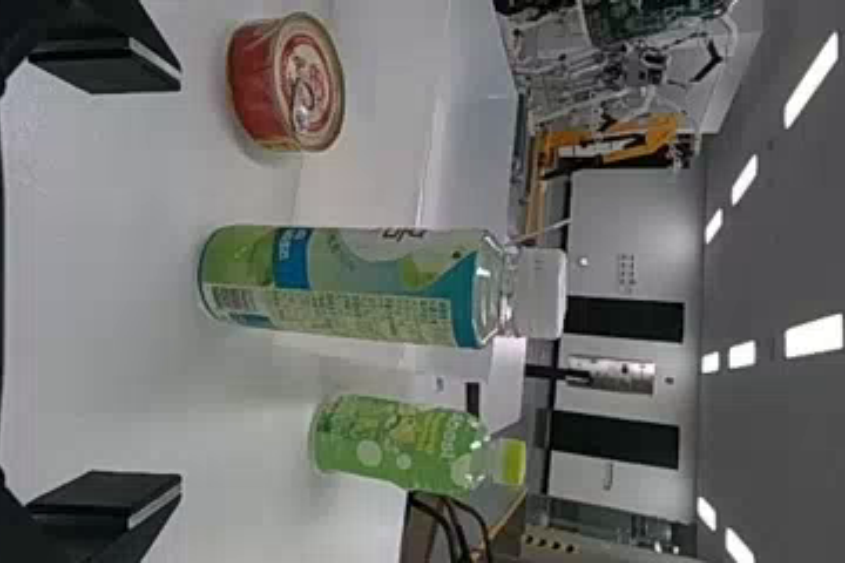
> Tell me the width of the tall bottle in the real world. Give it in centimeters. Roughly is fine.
5
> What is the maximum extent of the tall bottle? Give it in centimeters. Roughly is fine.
19
